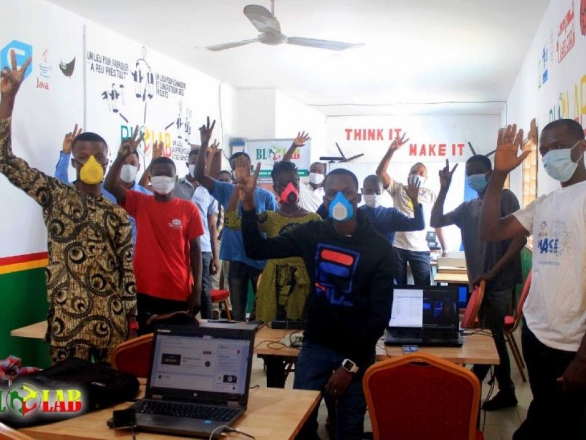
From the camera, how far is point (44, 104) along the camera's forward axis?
5.39 meters

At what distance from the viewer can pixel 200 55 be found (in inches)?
309

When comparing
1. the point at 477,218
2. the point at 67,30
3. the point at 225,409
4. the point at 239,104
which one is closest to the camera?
the point at 225,409

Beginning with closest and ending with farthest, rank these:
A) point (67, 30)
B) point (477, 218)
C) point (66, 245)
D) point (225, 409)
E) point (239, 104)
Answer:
point (225, 409), point (66, 245), point (477, 218), point (67, 30), point (239, 104)

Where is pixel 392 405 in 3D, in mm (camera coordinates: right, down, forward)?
(399, 744, 2485)

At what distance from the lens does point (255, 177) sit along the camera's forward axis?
117 inches

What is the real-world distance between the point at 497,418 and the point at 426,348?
4.96ft

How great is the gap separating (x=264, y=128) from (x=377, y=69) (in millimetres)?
2255

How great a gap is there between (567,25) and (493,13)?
1.46 metres

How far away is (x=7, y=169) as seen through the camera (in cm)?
274

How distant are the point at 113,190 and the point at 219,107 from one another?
5862 mm

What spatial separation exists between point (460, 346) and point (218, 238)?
195 inches

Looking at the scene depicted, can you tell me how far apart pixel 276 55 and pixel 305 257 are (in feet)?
17.5

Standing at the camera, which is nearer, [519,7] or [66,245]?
[66,245]

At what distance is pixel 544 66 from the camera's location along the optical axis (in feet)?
19.5

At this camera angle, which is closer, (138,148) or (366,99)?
(138,148)

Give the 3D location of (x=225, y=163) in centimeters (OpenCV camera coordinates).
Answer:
(-106, -90, 976)

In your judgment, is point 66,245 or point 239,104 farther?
point 239,104

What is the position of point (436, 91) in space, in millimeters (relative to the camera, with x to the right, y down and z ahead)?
(2441, -2172, 10495)

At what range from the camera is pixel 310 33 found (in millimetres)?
6903

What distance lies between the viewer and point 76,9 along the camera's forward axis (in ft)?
19.0

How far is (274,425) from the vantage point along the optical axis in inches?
80.9

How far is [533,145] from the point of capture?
7.12m
